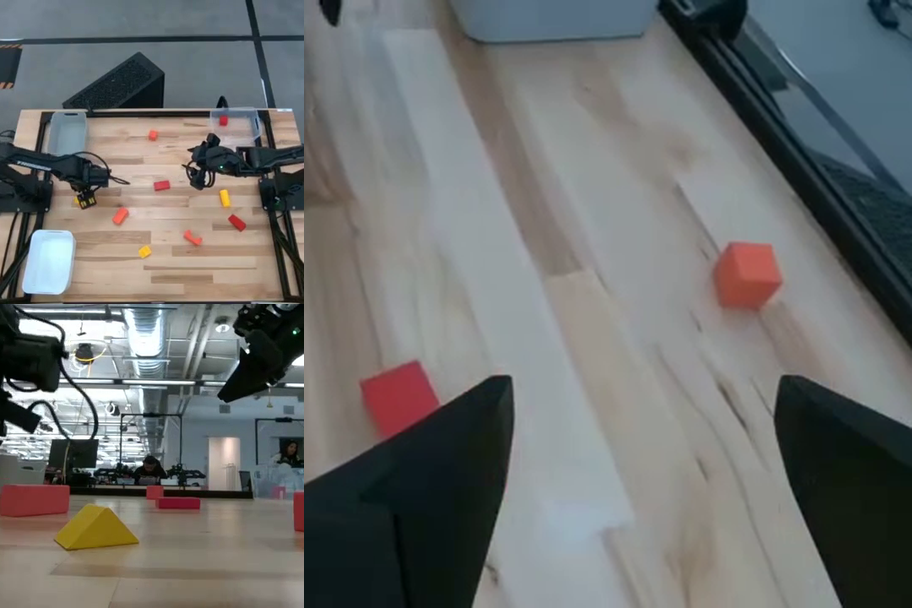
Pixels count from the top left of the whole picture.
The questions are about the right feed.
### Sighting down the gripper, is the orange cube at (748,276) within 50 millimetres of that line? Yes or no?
No

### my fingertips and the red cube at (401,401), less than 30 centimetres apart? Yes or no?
Yes

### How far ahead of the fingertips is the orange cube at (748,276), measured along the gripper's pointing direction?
0.225 metres

